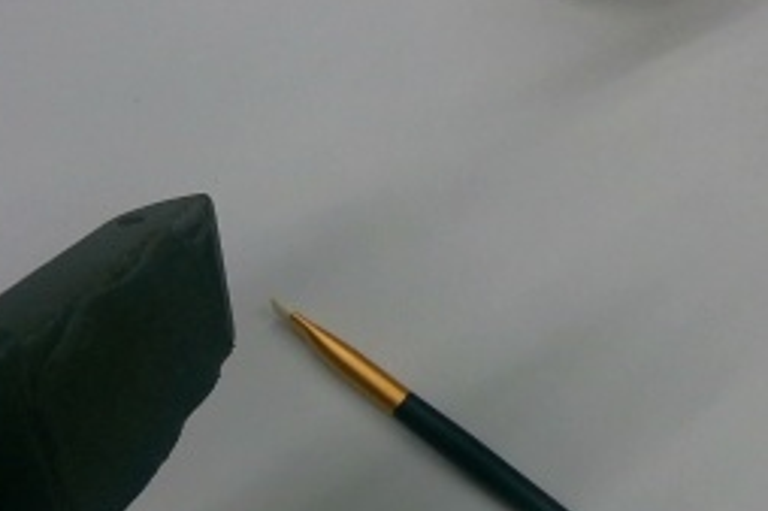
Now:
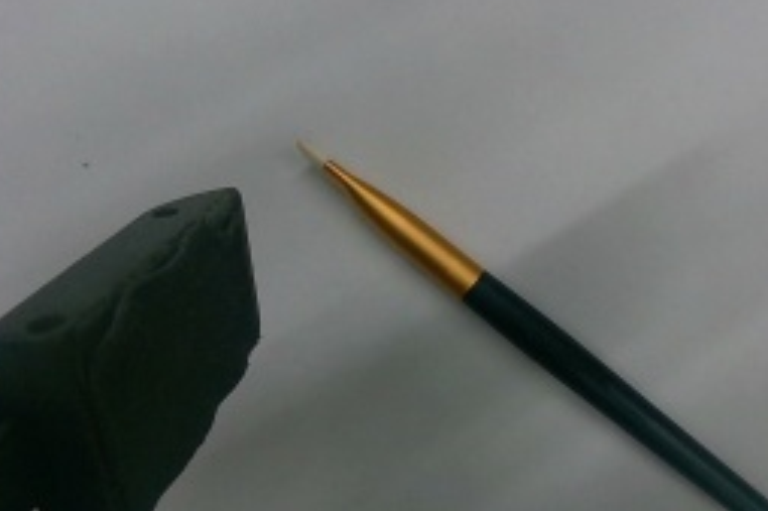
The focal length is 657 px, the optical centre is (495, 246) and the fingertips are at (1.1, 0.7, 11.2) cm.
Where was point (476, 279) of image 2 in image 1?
[404, 397]
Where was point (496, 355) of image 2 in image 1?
[424, 462]
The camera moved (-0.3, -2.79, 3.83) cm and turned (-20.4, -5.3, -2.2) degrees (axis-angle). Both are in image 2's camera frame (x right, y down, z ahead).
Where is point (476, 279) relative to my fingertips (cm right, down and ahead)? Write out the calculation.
Match in image 1: (404, 397)
Lens distortion: small
Without the rotation = (404, 397) rotated by (20.4, 5.3, 2.2) degrees = (466, 157)
Shift in y = 157 - 279 = -122 px
Pixels from centre = 157 - 246 = -89 px
Depth = (focal length · move down - pixels from centre · move ahead) / shift = (657 · (-2.79) - (-89) · 3.83) / (-122) = (-1833.03 - (-340.87)) / (-122) = -1492.16 / (-122) = 12.2 cm
Right of the camera = (x - centre x) · depth / focal length = (476 - 495) · 12.2 / 657 = -0.4 cm
Down from the camera = (y - centre y) · depth / focal length = (279 - 246) · 12.2 / 657 = 0.6 cm
From the fingertips = (right, down, depth) - fingertips = (-0.4, 0.6, 12.2) - (1.1, 0.7, 11.2) = (-1.5, -0.1, 1.0) cm
Is that point where the fingertips would close? maybe
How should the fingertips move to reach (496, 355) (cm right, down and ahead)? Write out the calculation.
Match in image 1: (424, 462)
Lens distortion: small
Without the rotation = (424, 462) rotated by (20.4, 5.3, 2.2) degrees = (484, 219)
Shift in y = 219 - 355 = -136 px
Pixels from centre = 219 - 246 = -27 px
Depth = (focal length · move down - pixels from centre · move ahead) / shift = (657 · (-2.79) - (-27) · 3.83) / (-136) = (-1833.03 - (-103.41)) / (-136) = -1729.62 / (-136) = 12.7 cm
Right of the camera = (x - centre x) · depth / focal length = (496 - 495) · 12.7 / 657 = 0.0 cm
Down from the camera = (y - centre y) · depth / focal length = (355 - 246) · 12.7 / 657 = 2.1 cm
From the fingertips = (right, down, depth) - fingertips = (0.0, 2.1, 12.7) - (1.1, 0.7, 11.2) = (-1.1, 1.4, 1.5) cm
Is that point where the fingertips would close? no
